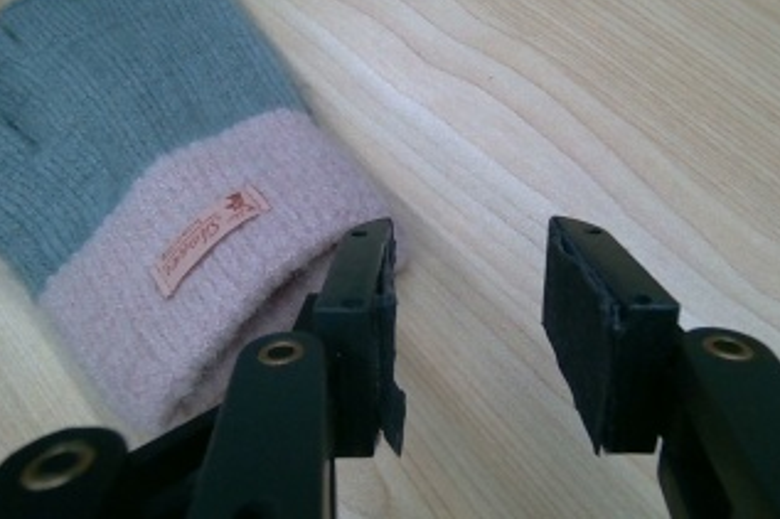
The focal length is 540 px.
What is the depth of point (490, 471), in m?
0.145
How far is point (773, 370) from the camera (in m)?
0.064
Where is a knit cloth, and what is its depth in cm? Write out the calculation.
Location: (124, 82)
Edge pixels: (16, 272), (270, 46)
Size in the image = √((270 - 16)² + (272 - 46)²) = 340 px
Physical size ≈ 10.1 cm
Distance from the camera = focal length · physical size / size in the image = 540 · 10.1 / 340 = 16.0 cm
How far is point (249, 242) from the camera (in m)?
0.125
